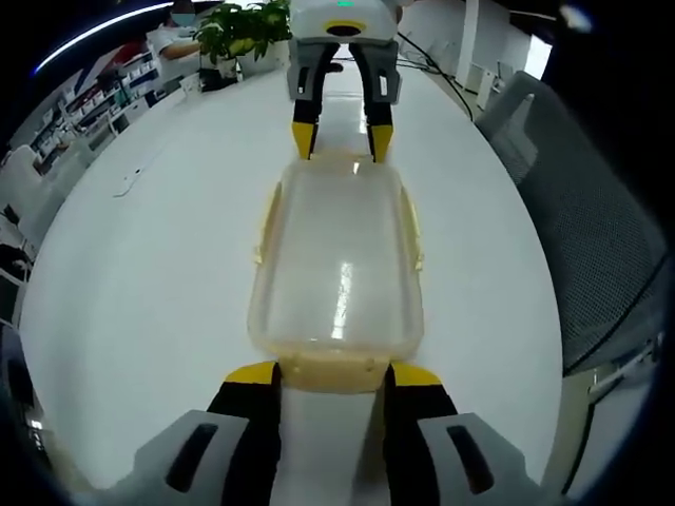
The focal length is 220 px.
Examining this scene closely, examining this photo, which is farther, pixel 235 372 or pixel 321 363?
pixel 321 363

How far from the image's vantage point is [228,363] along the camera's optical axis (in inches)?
4.82

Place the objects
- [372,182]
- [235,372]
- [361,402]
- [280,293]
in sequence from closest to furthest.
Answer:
[235,372], [361,402], [280,293], [372,182]

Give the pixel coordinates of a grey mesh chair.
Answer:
(591, 211)

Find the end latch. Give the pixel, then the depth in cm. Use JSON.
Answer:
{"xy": [335, 369], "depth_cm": 11.1}

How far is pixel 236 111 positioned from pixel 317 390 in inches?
17.69

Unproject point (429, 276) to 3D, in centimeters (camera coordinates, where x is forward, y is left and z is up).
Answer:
(15.1, -6.9, -1.2)

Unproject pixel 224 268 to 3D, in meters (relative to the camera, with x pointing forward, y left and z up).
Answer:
(0.157, 0.085, -0.006)

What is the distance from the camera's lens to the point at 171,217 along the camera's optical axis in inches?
7.40

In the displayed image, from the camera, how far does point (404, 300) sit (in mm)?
142

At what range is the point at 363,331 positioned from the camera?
130mm

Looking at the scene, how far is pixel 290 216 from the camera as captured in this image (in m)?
0.177

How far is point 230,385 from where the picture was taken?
8.0cm

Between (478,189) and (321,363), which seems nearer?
(321,363)

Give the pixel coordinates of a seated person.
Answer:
[174, 37]

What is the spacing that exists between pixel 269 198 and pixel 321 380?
0.147 m

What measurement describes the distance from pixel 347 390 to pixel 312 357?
2.8 centimetres

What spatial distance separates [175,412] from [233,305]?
0.098 metres

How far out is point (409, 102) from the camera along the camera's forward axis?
0.327 metres

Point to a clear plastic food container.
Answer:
[338, 258]

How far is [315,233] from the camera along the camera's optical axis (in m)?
0.170

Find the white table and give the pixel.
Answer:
(137, 274)
